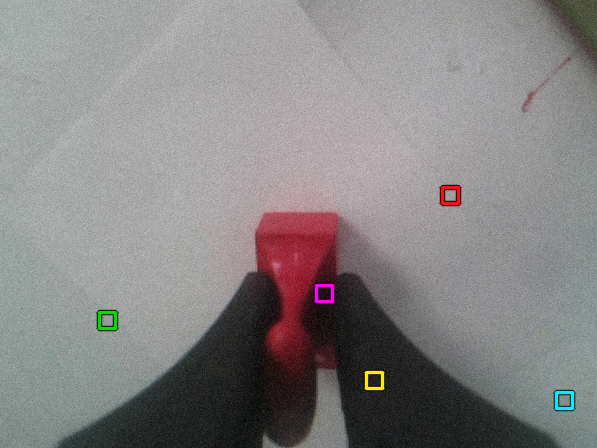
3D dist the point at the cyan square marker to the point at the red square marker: 7 centimetres
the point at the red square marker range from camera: 12 centimetres
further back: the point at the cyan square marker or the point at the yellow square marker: The point at the cyan square marker
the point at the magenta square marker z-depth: 11 centimetres
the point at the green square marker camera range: 14 centimetres
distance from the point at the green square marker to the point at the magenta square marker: 7 centimetres
